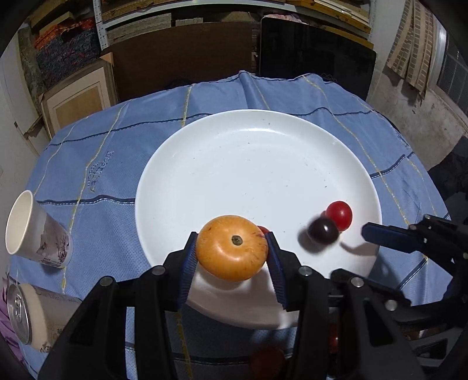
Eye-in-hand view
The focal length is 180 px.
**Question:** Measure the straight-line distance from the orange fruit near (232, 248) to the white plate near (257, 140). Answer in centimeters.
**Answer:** 17.6 cm

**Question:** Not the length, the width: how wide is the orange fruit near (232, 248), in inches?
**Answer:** 1.6 in

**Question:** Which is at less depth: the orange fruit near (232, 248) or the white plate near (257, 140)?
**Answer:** the orange fruit

